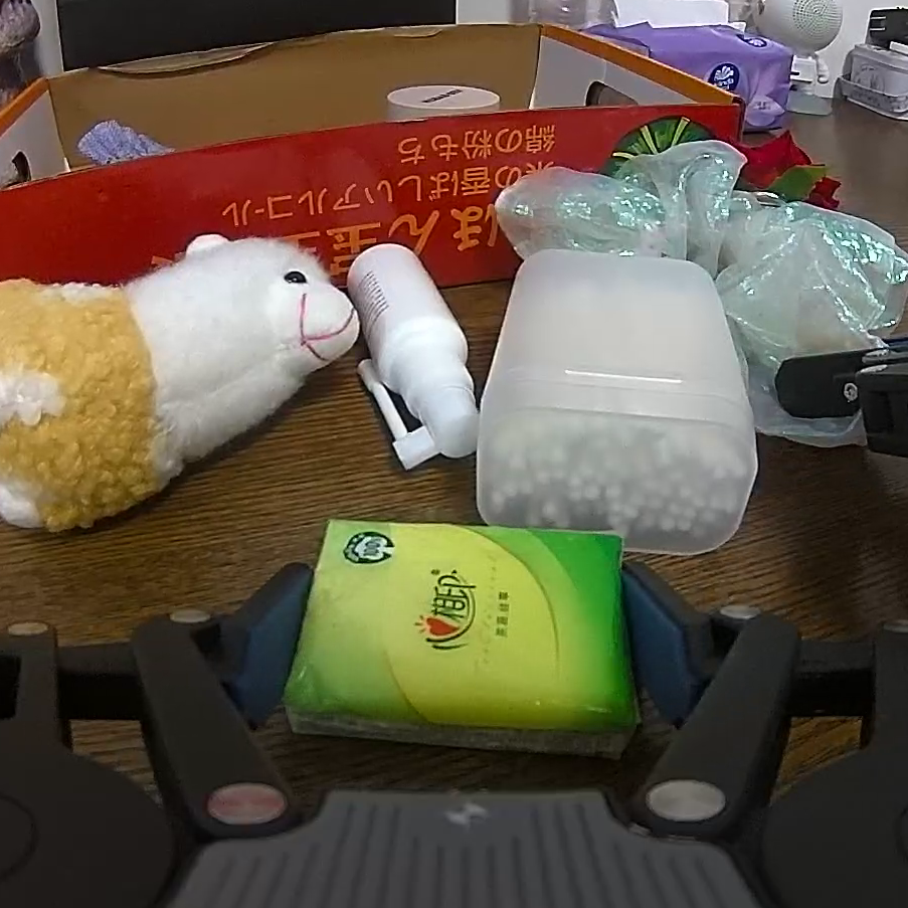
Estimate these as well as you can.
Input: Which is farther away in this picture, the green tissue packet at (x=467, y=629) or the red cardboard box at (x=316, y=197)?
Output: The red cardboard box is deeper.
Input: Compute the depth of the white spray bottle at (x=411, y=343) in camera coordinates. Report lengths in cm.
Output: Close to 21.7 cm.
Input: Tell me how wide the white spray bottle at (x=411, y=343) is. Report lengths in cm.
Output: 3.0 cm or so.
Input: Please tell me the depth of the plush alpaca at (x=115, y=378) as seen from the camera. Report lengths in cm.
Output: It's 16.6 cm away.
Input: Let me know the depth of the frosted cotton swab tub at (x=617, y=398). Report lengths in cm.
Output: 16.7 cm.
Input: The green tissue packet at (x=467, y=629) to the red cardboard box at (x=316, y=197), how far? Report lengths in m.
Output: That's roughly 0.171 m.
